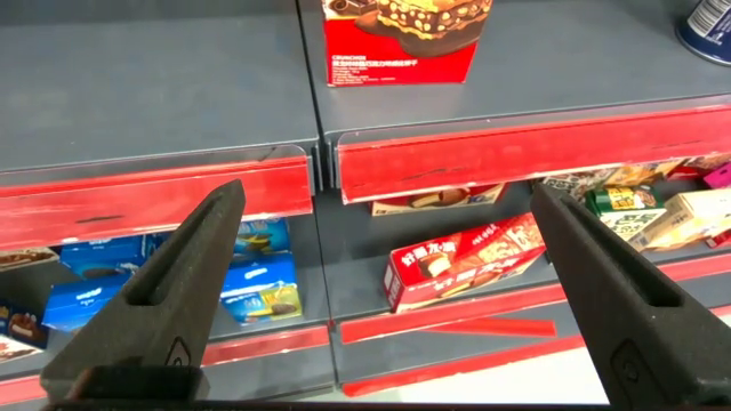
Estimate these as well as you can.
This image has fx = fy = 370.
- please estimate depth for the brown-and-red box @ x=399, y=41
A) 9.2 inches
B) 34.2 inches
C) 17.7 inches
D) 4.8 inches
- A
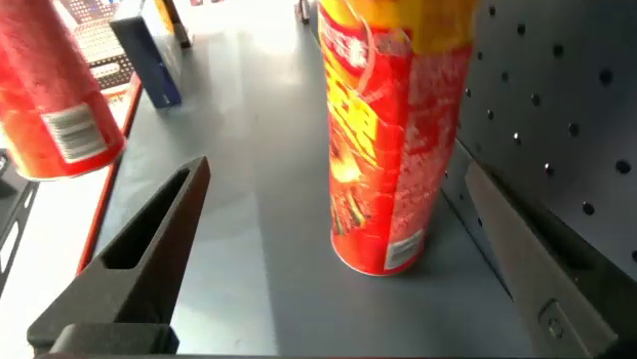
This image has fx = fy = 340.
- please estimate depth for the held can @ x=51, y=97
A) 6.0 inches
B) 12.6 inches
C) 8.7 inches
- C
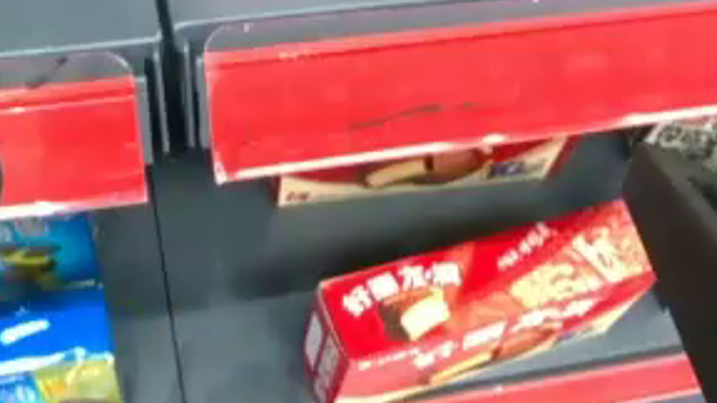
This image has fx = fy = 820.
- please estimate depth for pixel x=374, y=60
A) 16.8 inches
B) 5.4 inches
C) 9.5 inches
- C
